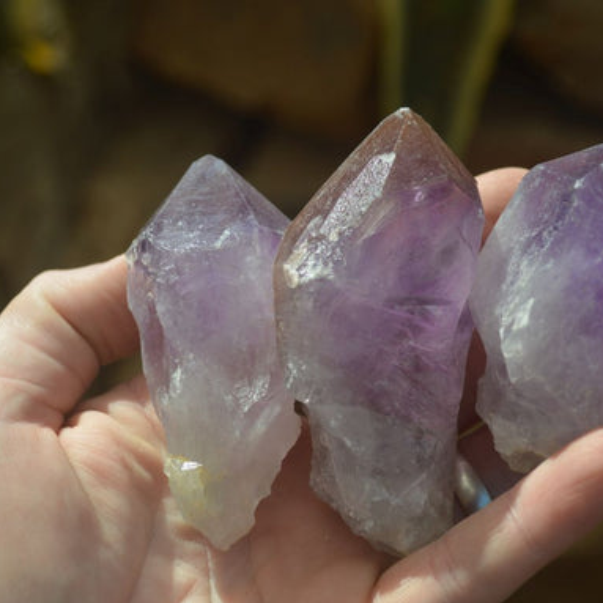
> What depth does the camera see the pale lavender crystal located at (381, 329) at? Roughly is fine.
approximately 30 centimeters
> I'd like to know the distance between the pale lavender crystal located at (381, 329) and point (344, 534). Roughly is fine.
approximately 4 centimeters
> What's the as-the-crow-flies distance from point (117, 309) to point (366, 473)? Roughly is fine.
approximately 7 centimeters
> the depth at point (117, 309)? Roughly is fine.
approximately 34 centimeters
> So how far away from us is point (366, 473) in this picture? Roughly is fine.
approximately 31 centimeters
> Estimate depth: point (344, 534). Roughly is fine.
approximately 32 centimeters
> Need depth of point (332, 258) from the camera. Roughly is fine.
approximately 30 centimeters
